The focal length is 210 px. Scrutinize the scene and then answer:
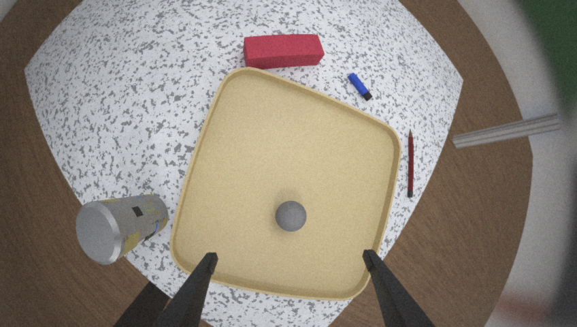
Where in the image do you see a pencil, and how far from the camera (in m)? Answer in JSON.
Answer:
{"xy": [410, 165], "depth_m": 0.334}

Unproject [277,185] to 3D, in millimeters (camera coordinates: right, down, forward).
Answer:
(-14, 30, 278)

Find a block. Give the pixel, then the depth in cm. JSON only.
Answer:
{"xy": [282, 50], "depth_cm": 26.2}

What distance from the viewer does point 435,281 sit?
1209 mm

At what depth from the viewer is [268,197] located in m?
0.27

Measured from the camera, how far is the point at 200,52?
0.27 m

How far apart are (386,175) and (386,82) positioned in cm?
17.7

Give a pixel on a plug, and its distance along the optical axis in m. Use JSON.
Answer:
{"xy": [360, 86], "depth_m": 0.314}

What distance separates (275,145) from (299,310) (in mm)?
258

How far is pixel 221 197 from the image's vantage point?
258mm

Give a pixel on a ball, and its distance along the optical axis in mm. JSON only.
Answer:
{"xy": [290, 216], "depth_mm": 239}

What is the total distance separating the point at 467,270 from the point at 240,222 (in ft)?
7.91

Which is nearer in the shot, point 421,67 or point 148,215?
point 148,215

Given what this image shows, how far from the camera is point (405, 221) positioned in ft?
1.09

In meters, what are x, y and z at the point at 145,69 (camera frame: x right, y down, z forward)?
(-0.220, -0.145, 0.245)

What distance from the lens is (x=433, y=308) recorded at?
1204 millimetres

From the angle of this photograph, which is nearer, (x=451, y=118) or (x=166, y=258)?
(x=166, y=258)

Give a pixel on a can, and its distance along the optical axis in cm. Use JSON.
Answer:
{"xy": [118, 225], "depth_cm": 11.7}

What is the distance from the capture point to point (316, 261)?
28.1 cm

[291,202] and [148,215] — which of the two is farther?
[291,202]

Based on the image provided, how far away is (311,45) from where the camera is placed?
0.28m

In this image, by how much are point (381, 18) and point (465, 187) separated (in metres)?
1.76

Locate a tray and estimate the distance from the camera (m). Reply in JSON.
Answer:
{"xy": [275, 163], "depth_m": 0.280}
